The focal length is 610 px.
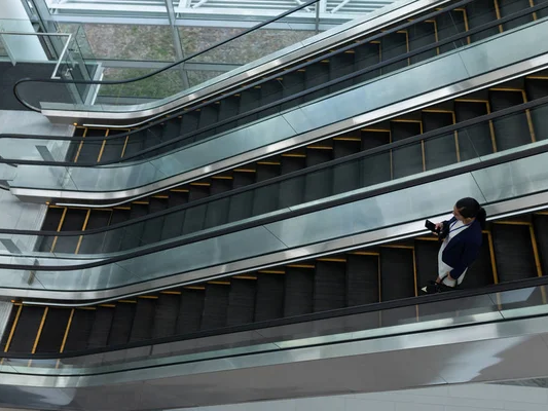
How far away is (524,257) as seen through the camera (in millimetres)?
4977

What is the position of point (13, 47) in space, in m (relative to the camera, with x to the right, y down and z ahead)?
(-4.81, -2.92, 11.32)

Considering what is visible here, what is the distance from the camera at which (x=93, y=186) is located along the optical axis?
31.0 feet

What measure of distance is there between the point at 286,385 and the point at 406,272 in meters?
1.80

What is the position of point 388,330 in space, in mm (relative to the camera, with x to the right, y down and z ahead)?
(959, 1049, 5122)

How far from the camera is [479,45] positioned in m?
6.24

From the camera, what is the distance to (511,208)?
16.1ft

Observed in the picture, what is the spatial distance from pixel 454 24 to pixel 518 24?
97cm

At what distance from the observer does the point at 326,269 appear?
21.4 ft

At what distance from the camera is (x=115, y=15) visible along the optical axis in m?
12.0

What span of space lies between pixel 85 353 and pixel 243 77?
473 cm

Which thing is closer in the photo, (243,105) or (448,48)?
(448,48)

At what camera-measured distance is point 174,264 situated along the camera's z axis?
24.2 feet

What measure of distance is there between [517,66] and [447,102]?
0.90m

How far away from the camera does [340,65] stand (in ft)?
27.1

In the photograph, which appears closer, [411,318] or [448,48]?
[411,318]

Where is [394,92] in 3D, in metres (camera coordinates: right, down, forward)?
(1.36, -1.28, 6.91)

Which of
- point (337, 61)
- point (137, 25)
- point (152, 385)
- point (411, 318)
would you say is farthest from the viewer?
point (137, 25)

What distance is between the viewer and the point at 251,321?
6.69 meters

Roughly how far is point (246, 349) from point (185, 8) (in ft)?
26.0

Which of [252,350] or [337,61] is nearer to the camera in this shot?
[252,350]

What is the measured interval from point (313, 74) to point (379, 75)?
167 centimetres

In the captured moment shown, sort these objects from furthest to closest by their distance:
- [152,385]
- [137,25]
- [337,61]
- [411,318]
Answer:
1. [137,25]
2. [337,61]
3. [152,385]
4. [411,318]
